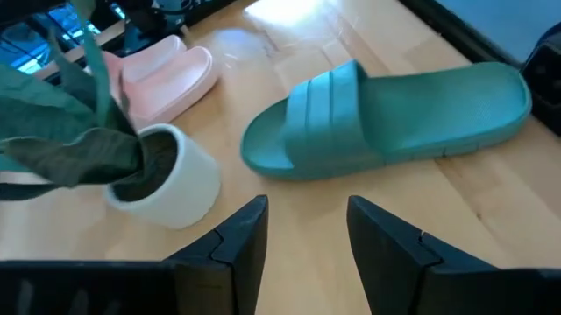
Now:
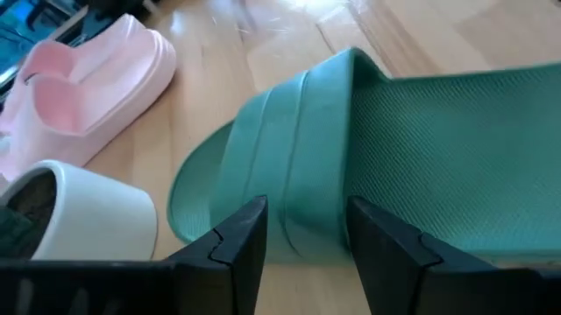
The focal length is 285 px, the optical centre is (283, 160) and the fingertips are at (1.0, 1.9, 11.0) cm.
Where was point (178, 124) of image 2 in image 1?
[225, 111]
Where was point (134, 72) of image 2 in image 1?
[186, 76]
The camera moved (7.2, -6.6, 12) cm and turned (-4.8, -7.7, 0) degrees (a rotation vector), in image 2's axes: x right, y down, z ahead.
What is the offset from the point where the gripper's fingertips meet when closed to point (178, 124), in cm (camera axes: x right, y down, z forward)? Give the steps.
Same point in image 1: (225, 111)
Lens distortion: small
Without the rotation = (225, 111) rotated by (4.8, 7.7, 0) degrees = (263, 87)
Shift in x = 263 - 178 = 85 px
Pixels from centre = 263 - 283 = -20 px
Depth = (focal length * move right - pixels from centre * move ahead) / shift = (285 * 7.2 - (-20) * 12) / 85 = (2052 - (-240)) / 85 = 2292 / 85 = 27.0 cm
Right of the camera = (x - centre x) * depth / focal length = (178 - 283) * 27.0 / 285 = -9.9 cm
Down from the camera = (y - centre y) * depth / focal length = (124 - 160) * 27.0 / 285 = -3.4 cm
Offset = (right, down, depth) - fingertips = (-9.9, -3.4, 27.0) - (1.0, 1.9, 11.0) = (-10.9, -5.3, 16.0) cm
Between the fingers? no
